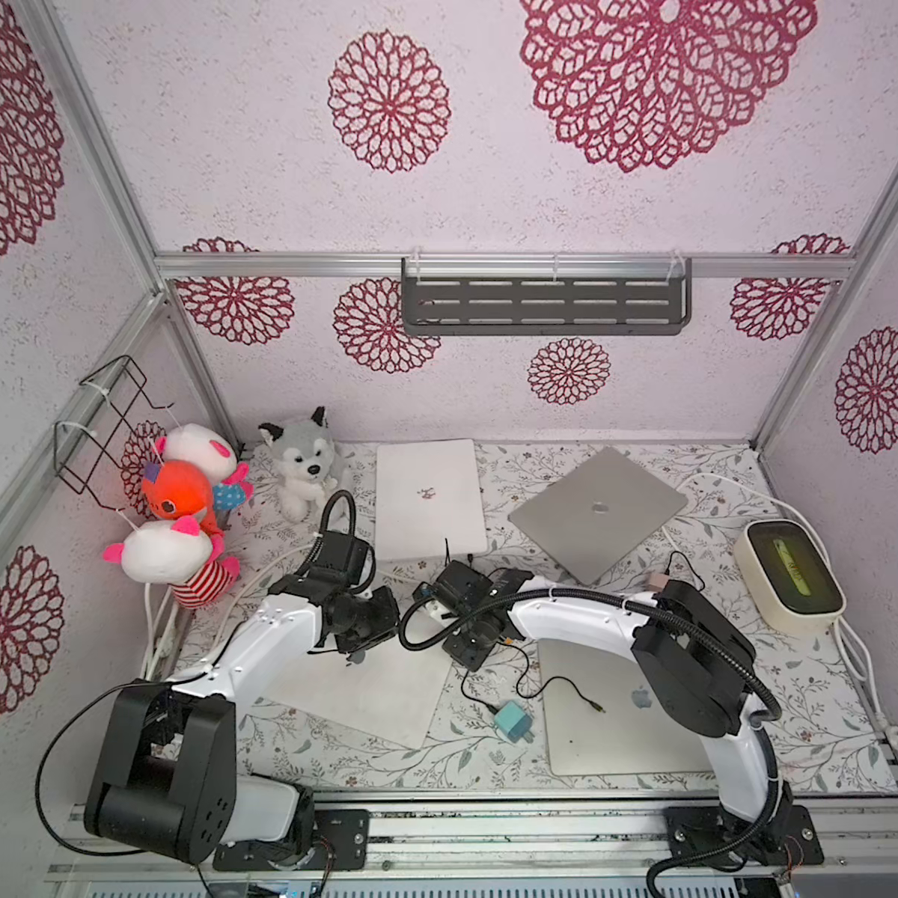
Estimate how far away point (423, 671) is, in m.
0.90
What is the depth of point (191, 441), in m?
0.95
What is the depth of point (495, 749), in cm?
83.4
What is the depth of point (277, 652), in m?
0.55
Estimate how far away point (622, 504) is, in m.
1.12
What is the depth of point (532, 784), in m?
0.81
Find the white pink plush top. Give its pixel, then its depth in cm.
(200, 444), 95.2 cm
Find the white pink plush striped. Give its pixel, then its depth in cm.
(182, 554), 82.1 cm
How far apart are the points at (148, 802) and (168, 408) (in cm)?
64.8
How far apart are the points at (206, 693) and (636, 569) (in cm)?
77.9
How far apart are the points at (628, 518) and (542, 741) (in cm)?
46.5
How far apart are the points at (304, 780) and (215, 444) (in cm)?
55.7
